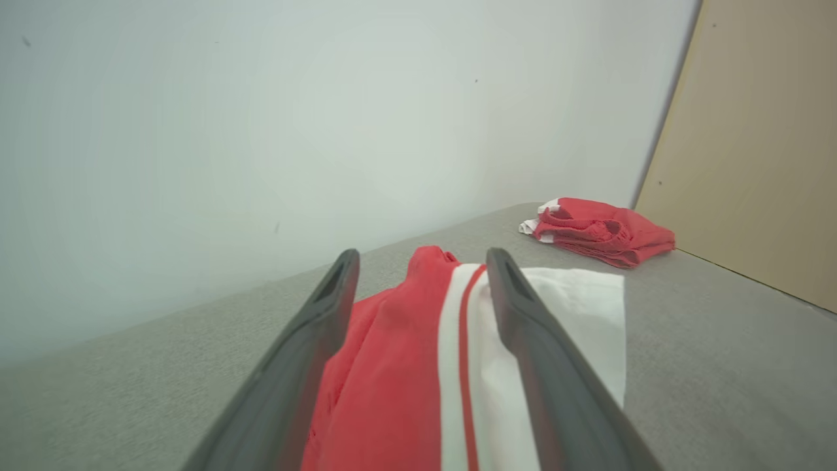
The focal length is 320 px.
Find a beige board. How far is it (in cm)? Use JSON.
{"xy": [739, 187], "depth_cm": 79.4}
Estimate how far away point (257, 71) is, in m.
0.394
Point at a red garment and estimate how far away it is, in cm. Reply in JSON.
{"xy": [597, 229], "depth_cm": 39.3}
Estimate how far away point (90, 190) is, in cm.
34.5
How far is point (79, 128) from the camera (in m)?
0.320
